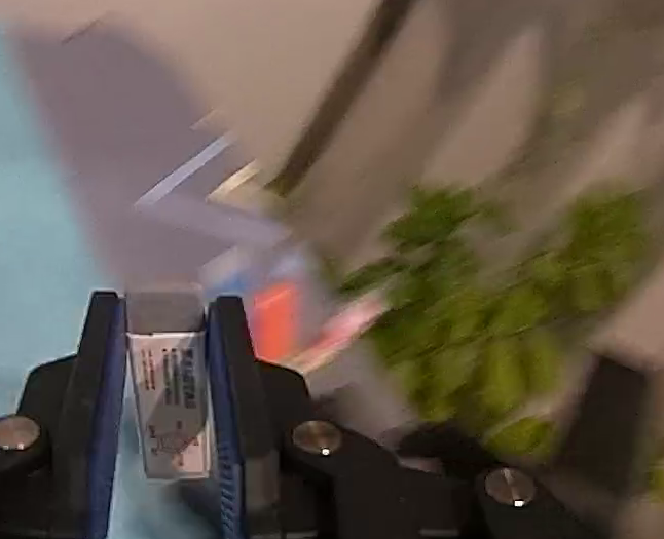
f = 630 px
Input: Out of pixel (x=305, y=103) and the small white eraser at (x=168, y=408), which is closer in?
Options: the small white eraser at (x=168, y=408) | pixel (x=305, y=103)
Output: the small white eraser at (x=168, y=408)
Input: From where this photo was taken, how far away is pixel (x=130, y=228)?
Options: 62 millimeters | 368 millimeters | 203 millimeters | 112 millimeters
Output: 368 millimeters
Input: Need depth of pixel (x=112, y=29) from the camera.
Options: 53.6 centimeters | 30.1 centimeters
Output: 53.6 centimeters
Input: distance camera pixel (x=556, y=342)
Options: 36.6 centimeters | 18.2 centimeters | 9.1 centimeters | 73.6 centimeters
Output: 73.6 centimeters
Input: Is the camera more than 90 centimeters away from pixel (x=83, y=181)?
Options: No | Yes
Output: No
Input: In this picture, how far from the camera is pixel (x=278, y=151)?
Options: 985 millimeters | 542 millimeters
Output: 985 millimeters
